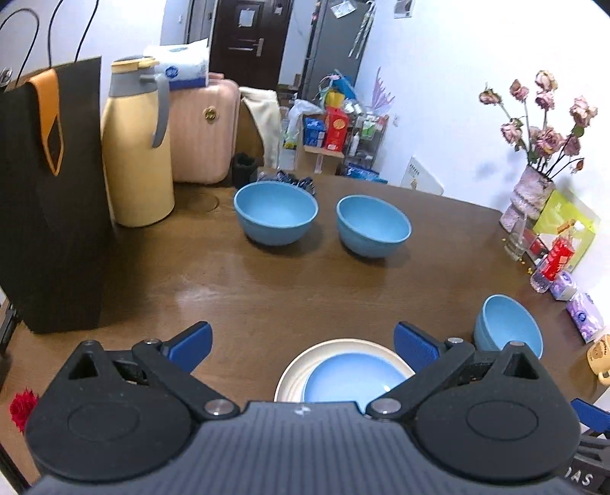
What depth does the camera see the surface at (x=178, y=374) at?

Approx. 6.8 centimetres.

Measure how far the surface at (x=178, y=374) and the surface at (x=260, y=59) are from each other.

Approx. 486.5 centimetres.

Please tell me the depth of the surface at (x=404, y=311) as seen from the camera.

Approx. 44.4 centimetres.

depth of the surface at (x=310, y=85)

Approx. 263.9 centimetres.

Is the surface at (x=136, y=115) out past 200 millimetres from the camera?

Yes.

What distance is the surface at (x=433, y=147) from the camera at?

Approx. 139.4 centimetres.

